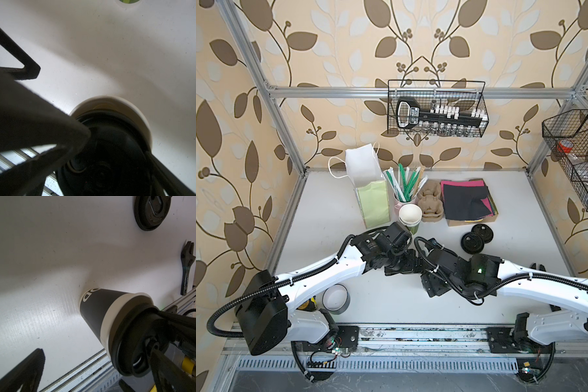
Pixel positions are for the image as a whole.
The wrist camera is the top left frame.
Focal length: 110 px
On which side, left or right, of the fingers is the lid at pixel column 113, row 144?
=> Right.
